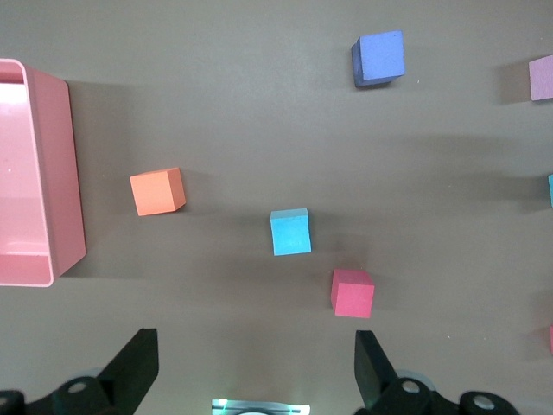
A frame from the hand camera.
| the block at (x=158, y=190) real width | 8 centimetres |
